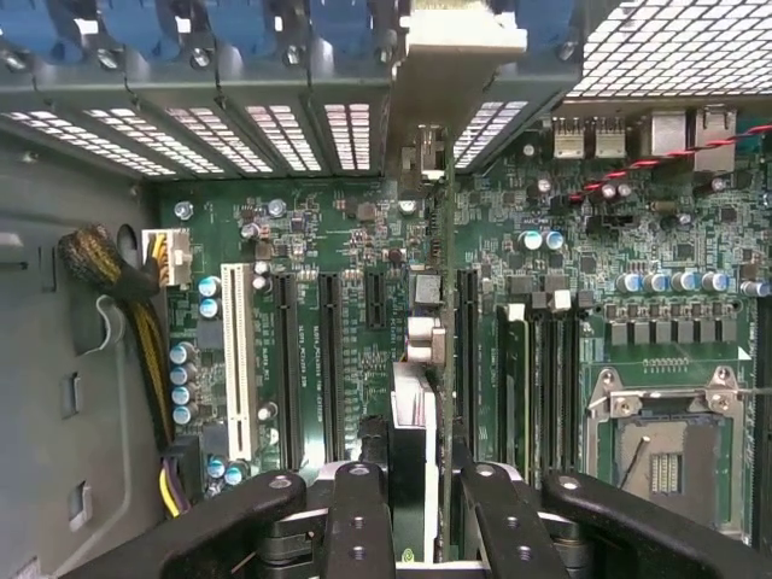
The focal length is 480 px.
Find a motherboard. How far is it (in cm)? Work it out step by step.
Location: (604, 302)
Endpoints: (172, 340), (757, 343)
Size in pixels = √((757 − 172)² + (343 − 340)²) = 585 px
Actual size ≈ 27.3 cm
Distance from the camera = focal length × actual size ÷ size in pixels = 480 × 27.3 ÷ 585 = 22.4 cm
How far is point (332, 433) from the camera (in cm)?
21.8
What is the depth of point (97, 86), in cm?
10.5
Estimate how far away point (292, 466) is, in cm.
21.7
